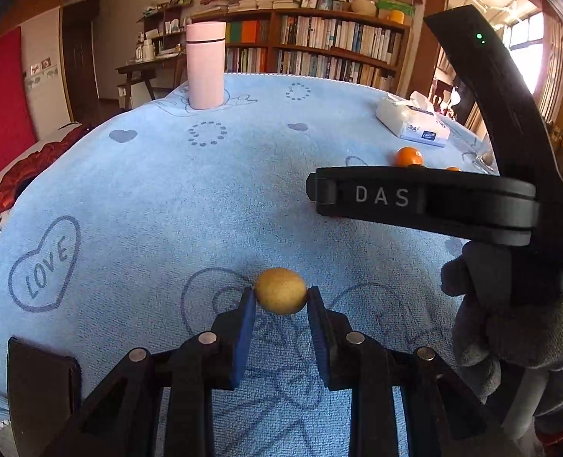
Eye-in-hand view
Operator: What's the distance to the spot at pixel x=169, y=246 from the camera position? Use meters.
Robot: 0.154m.
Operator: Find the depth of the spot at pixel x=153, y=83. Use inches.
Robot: 87.3in.
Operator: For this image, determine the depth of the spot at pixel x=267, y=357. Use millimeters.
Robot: 116mm.
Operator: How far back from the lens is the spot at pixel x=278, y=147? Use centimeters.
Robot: 26.2cm.
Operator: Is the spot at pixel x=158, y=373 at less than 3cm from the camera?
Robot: No.
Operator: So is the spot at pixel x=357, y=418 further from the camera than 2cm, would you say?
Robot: Yes.
